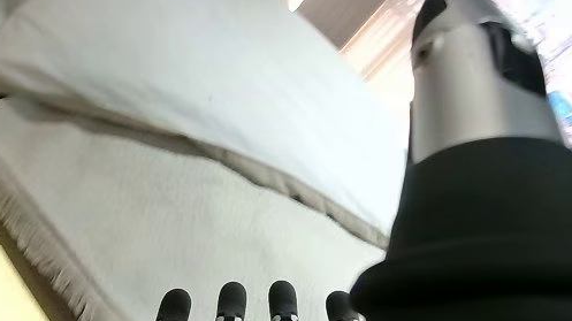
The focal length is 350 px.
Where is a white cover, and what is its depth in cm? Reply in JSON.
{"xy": [189, 52], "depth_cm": 55.3}
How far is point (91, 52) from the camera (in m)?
0.482
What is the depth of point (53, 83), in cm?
47.2
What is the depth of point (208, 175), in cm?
51.5
